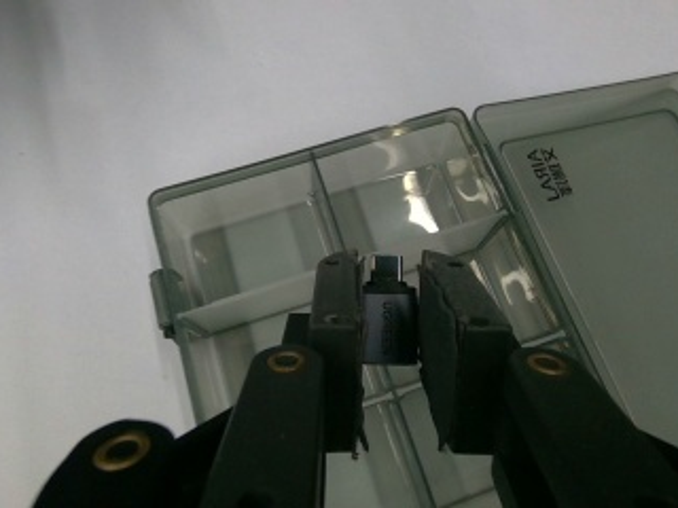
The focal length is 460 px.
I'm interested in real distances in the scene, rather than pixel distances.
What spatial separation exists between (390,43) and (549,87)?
0.287ft

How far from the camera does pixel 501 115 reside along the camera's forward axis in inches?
8.01

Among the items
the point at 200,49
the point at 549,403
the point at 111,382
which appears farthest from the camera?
the point at 200,49

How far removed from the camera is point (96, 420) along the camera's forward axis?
0.621 feet

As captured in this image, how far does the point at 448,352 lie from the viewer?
0.076 meters

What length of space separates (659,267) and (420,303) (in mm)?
174

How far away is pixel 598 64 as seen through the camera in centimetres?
24.5

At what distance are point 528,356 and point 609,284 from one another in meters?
0.163

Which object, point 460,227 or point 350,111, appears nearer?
point 460,227

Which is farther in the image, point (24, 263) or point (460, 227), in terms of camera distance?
point (24, 263)

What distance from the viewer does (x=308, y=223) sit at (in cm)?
21.5

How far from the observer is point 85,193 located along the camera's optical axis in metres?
0.220

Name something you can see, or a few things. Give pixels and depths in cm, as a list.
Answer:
- smoky grey plastic organizer box [244,244]: 21.2 cm

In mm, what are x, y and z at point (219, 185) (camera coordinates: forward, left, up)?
(181, 47, 27)

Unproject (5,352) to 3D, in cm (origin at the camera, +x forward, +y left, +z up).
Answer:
(19.7, 14.3, -4.2)

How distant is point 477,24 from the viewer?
0.253 meters

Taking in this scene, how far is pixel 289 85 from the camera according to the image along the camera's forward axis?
0.240 metres

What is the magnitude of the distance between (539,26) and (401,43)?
3.08 inches
